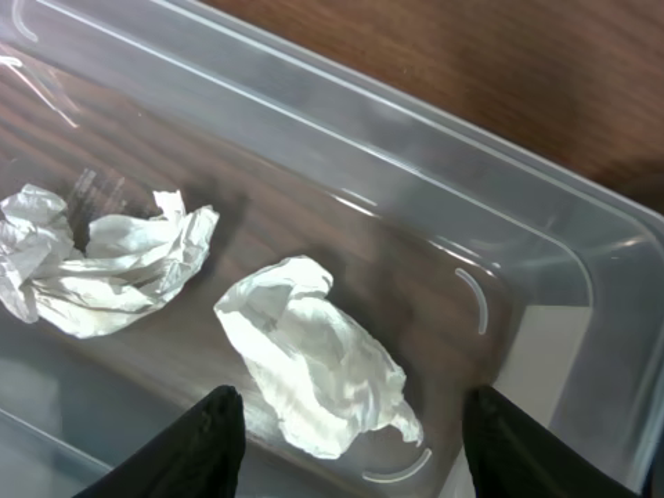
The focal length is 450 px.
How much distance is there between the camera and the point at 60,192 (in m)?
0.218

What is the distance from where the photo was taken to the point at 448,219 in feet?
0.585

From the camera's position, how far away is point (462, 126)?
0.113 meters

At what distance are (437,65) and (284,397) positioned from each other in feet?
0.556

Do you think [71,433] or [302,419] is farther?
[71,433]

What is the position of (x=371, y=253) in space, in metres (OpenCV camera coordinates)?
(0.018, 0.002, 0.206)

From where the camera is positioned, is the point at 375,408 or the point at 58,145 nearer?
the point at 375,408

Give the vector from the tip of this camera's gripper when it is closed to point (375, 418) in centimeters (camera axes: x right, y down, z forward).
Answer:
(1.3, 2.8, 6.8)

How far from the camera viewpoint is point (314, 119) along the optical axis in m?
0.147

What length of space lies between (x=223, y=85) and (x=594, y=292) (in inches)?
5.43

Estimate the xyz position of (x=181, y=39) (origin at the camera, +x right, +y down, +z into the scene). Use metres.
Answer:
(-0.045, -0.063, 0.137)

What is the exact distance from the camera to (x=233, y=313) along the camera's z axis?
0.170 metres

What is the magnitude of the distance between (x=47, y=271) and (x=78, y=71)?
0.379 ft

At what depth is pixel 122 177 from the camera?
217mm

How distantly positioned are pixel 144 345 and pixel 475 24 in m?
0.221

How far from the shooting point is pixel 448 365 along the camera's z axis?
0.197 metres

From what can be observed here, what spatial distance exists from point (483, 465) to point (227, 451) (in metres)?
0.048

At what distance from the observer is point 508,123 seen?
0.213 metres

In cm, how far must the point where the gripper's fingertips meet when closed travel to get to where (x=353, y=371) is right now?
7.0

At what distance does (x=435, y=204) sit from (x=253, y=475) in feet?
0.453

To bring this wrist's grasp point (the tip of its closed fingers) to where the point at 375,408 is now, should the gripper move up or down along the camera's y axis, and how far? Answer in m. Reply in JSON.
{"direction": "down", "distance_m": 0.024}

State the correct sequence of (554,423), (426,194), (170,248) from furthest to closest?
1. (170,248)
2. (426,194)
3. (554,423)

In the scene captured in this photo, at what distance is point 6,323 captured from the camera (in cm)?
21.0

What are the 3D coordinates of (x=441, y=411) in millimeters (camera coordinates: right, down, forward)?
(48, 71, 194)

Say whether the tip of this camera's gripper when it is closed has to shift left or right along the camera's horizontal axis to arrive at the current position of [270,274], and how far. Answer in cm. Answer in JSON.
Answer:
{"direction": "left", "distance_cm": 2.9}

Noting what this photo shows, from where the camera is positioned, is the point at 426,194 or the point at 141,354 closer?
the point at 426,194

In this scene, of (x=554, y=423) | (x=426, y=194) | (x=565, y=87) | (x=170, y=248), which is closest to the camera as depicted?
(x=554, y=423)
